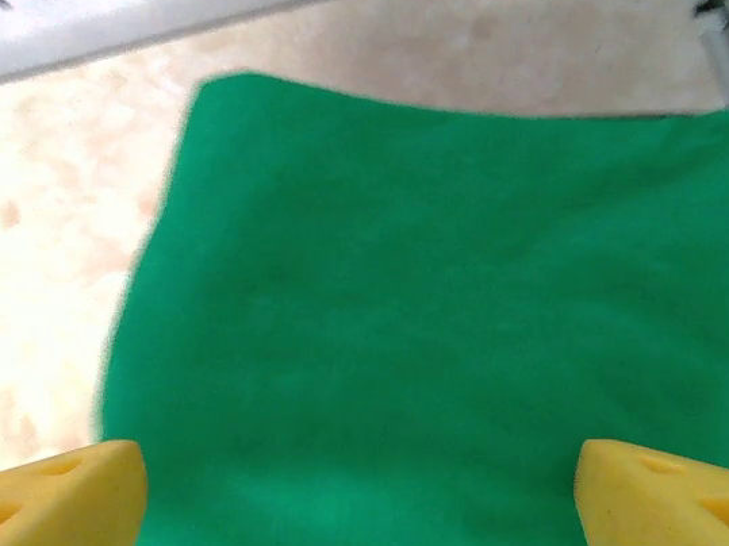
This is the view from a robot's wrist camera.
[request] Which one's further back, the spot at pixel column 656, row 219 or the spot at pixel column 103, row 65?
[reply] spot at pixel column 103, row 65
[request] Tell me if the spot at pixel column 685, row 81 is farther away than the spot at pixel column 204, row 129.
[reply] Yes.
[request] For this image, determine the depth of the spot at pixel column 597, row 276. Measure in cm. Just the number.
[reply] 13.4
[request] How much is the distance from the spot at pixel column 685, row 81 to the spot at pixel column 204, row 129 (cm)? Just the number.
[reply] 23.2
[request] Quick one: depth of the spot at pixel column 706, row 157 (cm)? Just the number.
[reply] 13.8
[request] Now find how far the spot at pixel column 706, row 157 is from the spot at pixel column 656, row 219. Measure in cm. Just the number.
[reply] 2.2
